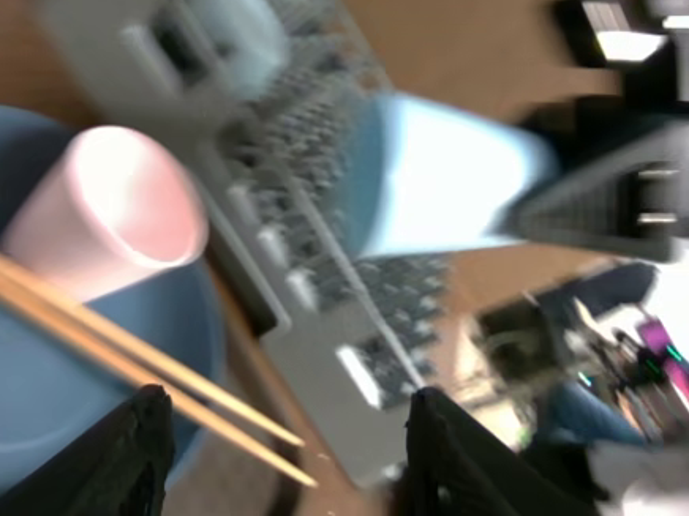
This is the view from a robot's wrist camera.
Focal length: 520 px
Teleop check — nudging the hand 300 mm forward, would it still be short of the light-blue cup?
A: No B: Yes
Answer: A
Compared with the jaws, is the light-blue cup on the left or the right?
A: right B: left
Answer: A
